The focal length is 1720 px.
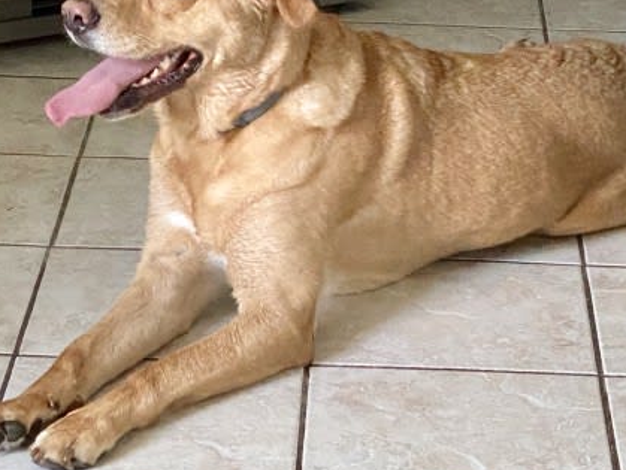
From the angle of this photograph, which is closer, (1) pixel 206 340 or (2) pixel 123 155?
(1) pixel 206 340

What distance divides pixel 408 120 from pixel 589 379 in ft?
1.66

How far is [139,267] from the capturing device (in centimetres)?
264

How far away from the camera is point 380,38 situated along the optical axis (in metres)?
2.80

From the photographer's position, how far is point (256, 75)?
2.53 m

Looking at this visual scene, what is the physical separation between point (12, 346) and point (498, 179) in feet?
2.64

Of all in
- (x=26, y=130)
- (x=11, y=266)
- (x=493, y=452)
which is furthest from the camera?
(x=26, y=130)

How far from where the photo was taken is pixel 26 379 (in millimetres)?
2495

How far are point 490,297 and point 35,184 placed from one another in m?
0.88

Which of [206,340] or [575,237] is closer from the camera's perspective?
[206,340]

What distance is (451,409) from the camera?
2443 mm

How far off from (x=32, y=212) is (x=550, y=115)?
0.91 meters

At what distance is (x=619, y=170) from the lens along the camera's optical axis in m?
2.89

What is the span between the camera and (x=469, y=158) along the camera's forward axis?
275cm

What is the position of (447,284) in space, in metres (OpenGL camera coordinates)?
(0.22, -0.08, -2.80)

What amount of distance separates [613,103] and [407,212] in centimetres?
43

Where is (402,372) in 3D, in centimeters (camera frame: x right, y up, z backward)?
(13, -20, -254)

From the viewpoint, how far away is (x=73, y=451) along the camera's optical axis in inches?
89.4

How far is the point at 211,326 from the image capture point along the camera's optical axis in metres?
2.67

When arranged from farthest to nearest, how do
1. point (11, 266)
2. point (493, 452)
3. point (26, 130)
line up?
1. point (26, 130)
2. point (11, 266)
3. point (493, 452)

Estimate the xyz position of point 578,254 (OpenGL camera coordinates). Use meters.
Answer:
(0.45, -0.03, -2.90)

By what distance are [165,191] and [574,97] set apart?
2.33ft

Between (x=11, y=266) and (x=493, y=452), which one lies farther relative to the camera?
(x=11, y=266)
